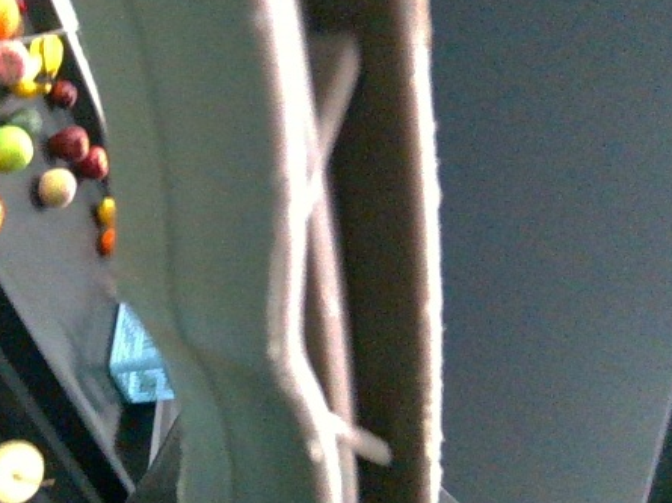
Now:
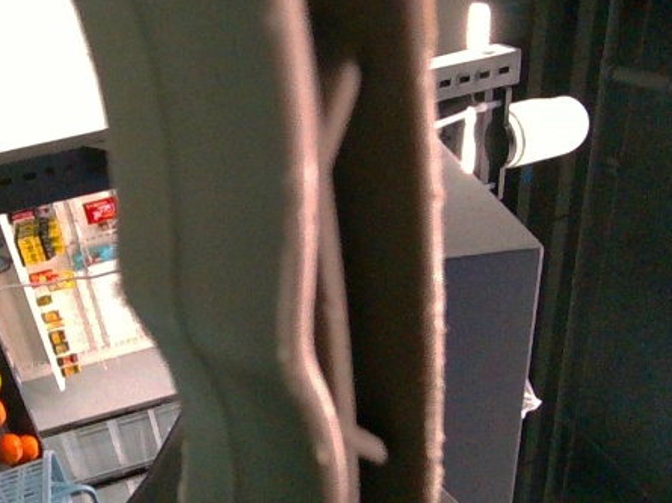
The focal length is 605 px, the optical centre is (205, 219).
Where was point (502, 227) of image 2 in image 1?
out of view
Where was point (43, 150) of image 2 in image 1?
out of view
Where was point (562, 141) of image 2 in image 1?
out of view
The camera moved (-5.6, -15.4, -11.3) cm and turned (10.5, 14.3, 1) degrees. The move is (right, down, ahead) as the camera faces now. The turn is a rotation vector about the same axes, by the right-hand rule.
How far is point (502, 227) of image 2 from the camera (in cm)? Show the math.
Match in image 1: out of view, so can't triangulate
Depth by eye ≈ 27.3 cm
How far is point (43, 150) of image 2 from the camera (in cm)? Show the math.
Match in image 1: out of view, so can't triangulate
Depth by eye ≈ 62.7 cm
